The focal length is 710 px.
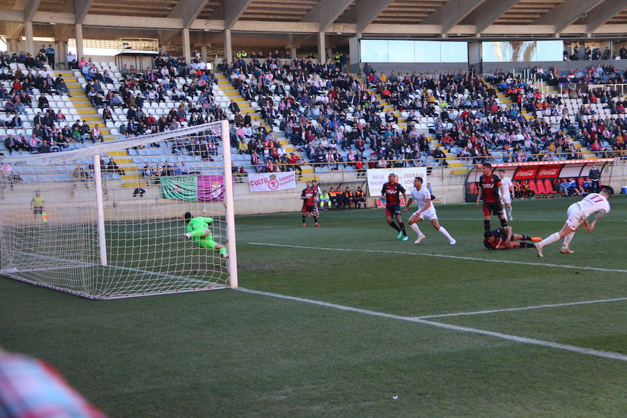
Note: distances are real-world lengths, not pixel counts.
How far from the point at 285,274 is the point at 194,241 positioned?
2.17 meters

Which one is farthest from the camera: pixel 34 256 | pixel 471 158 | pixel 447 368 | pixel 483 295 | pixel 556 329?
pixel 471 158

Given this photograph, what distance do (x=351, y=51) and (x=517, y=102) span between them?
1145 centimetres

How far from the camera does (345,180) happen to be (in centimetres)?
3716

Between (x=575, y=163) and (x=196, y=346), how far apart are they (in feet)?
120

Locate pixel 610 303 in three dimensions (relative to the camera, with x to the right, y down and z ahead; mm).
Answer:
(3351, 1065, 8055)

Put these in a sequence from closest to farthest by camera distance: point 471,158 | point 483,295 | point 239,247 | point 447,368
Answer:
1. point 447,368
2. point 483,295
3. point 239,247
4. point 471,158

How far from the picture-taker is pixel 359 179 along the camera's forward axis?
3738cm

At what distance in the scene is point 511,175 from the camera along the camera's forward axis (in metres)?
39.4

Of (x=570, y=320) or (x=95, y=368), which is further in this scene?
(x=570, y=320)

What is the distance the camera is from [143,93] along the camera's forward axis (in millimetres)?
38781

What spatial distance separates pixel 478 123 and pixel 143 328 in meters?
38.3

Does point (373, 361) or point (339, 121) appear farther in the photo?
point (339, 121)

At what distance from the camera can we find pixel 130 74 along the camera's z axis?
40312 millimetres

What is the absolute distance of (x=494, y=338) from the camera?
6.43 m

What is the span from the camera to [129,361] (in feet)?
20.1

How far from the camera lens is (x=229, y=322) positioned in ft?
25.7

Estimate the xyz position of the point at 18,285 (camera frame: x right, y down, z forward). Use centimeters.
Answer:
(-505, 132, 1223)

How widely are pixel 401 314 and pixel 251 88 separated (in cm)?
3581

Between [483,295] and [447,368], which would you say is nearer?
[447,368]

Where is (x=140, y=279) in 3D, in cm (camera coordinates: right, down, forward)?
(-295, 120, 1216)

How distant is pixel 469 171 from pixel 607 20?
73.1 feet

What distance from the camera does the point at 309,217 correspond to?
31031mm
